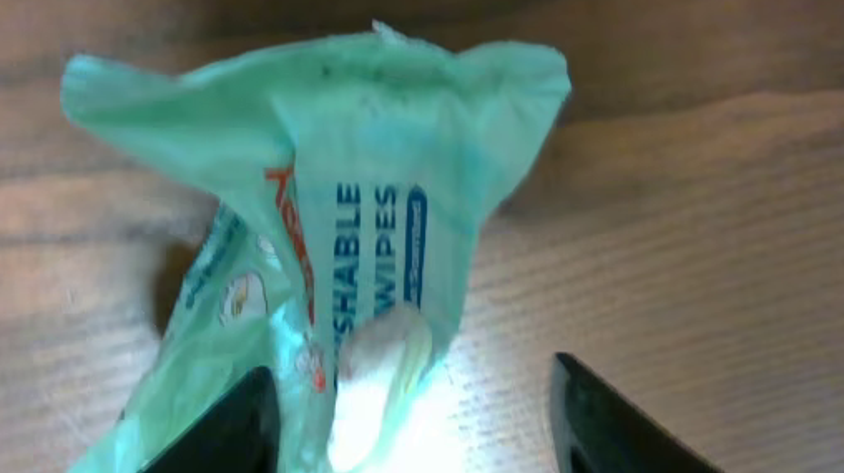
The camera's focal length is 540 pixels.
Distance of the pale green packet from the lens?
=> 0.09 m
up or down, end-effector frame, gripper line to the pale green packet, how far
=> up by 0.05 m
